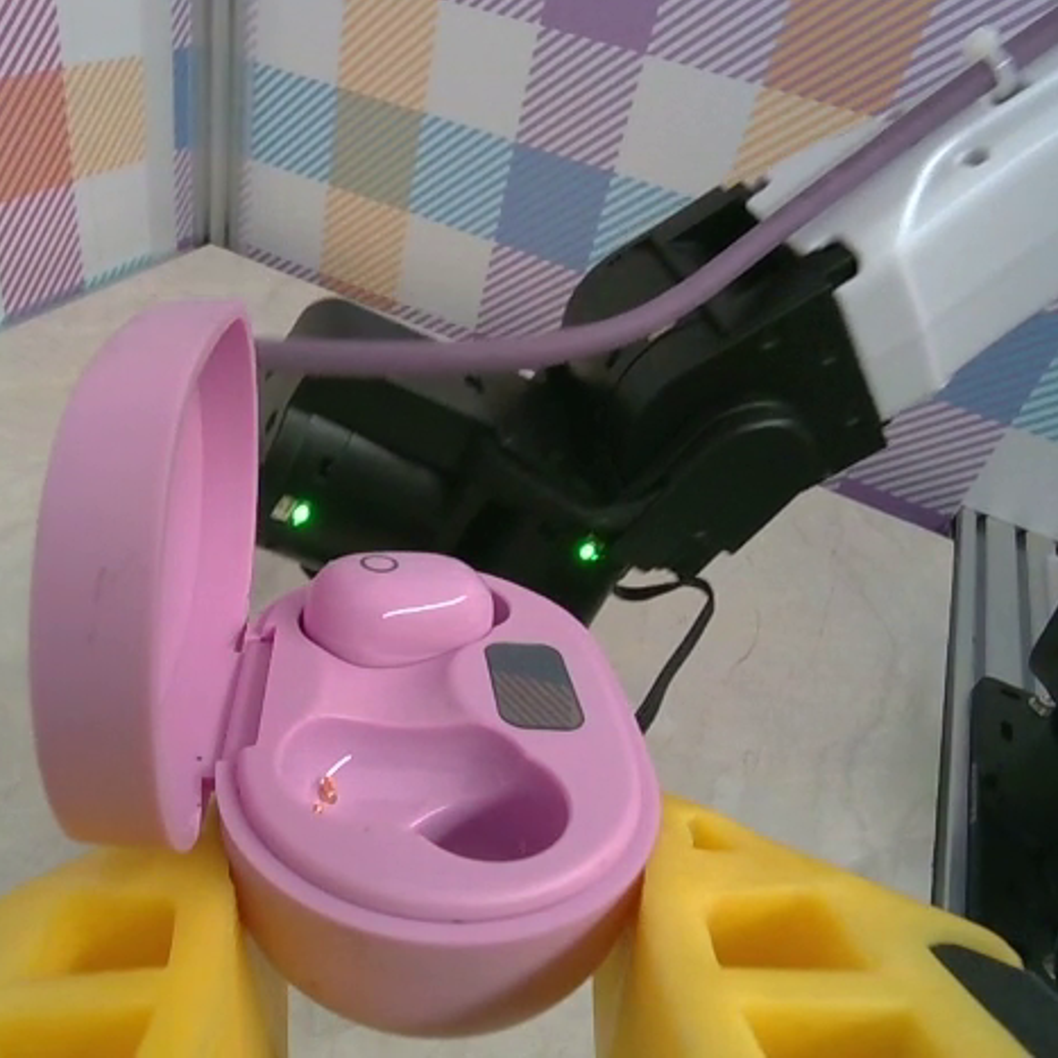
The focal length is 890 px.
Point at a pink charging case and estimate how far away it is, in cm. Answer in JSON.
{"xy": [413, 741], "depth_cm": 8.4}
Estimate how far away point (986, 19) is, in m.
0.560
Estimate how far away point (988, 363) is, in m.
0.655
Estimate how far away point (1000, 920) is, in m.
0.408
